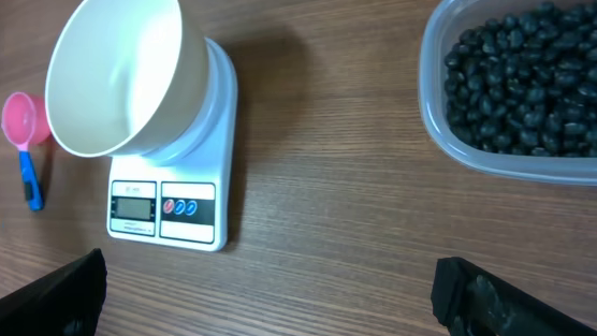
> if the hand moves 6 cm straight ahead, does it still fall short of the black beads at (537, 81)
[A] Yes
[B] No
A
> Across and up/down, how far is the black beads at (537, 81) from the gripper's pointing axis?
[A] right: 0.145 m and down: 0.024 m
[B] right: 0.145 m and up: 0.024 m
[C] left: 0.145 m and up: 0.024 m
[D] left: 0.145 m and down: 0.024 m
B
